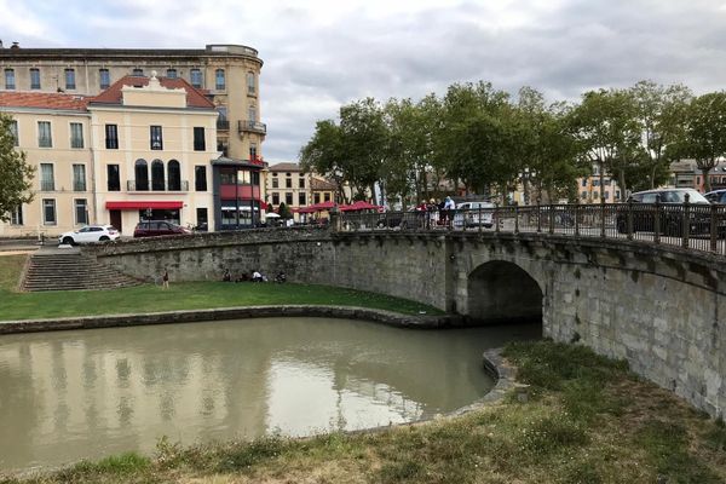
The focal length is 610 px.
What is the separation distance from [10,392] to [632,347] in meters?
16.0

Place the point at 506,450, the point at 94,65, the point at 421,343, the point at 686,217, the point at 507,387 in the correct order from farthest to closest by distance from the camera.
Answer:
the point at 94,65
the point at 421,343
the point at 507,387
the point at 686,217
the point at 506,450

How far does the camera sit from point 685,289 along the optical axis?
12.6 metres

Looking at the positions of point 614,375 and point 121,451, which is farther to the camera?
point 614,375

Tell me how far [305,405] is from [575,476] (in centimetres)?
744

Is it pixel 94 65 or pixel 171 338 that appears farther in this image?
pixel 94 65

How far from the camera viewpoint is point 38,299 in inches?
1097

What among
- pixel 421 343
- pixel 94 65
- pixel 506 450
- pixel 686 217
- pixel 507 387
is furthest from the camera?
pixel 94 65

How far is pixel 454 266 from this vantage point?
25.2 metres

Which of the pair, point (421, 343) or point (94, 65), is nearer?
point (421, 343)

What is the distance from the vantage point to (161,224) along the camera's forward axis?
127 ft

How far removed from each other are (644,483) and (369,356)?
38.8 feet

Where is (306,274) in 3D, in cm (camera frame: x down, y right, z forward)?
(184, -324, 3528)

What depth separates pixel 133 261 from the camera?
34.0 meters

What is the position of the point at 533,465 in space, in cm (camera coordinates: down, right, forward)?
(340, 259, 934)

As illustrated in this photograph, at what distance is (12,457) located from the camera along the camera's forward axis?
38.3 ft

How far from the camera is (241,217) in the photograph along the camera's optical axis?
49344 millimetres

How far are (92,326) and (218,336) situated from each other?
544 centimetres

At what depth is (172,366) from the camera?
19.0 metres

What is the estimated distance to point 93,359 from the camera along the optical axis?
19922mm

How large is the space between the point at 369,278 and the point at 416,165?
20.6 metres

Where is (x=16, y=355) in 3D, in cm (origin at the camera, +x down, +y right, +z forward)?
(382, -1170, 2070)

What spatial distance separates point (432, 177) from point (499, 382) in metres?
60.2
